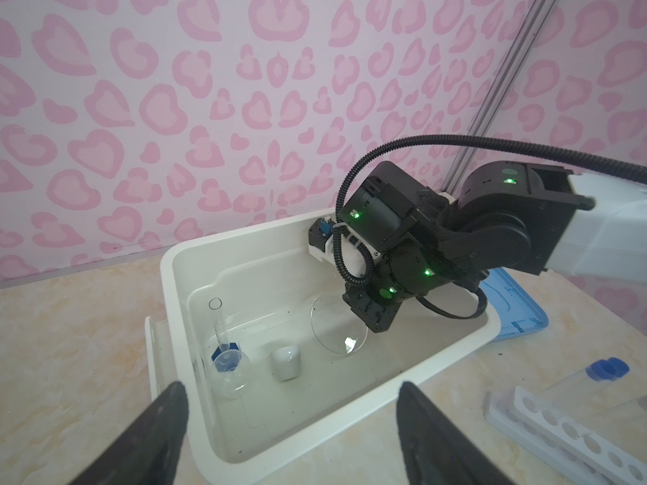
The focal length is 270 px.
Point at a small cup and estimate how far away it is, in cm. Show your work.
Location: (287, 359)
Endpoints: (272, 366), (300, 360)
Apparent size = √((300 - 272)² + (366 - 360)²) = 29 px
True size ≈ 4.4 cm
Depth = focal length × true size / apparent size = 270 × 4.4 / 29 = 41.0 cm
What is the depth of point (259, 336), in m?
0.43
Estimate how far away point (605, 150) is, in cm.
56.3
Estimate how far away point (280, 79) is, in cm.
48.2
